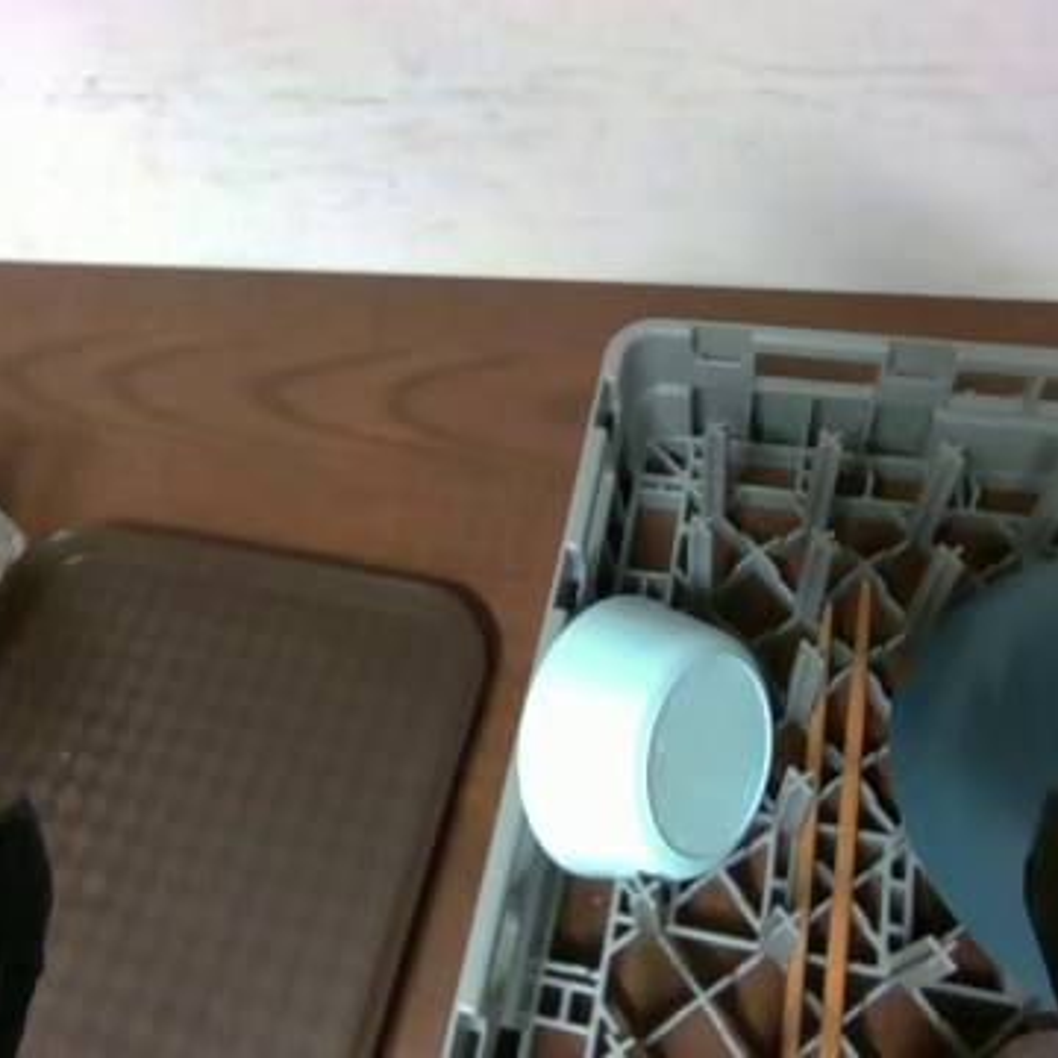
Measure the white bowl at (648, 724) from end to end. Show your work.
Real size ≈ 10.3 cm
Edges: (640, 870), (649, 603)
Apparent size = √((649 - 640)² + (870 - 603)²) = 267 px
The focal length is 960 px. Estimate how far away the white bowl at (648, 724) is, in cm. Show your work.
Depth = focal length · real size / apparent size = 960 · 10.3 / 267 = 37.0 cm
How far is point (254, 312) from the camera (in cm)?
66.6
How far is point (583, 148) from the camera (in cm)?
54.7
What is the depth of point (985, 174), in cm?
51.4
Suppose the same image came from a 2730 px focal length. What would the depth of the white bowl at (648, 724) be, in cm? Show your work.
Depth = focal length · real size / apparent size = 2730 · 10.3 / 267 = 105.3 cm
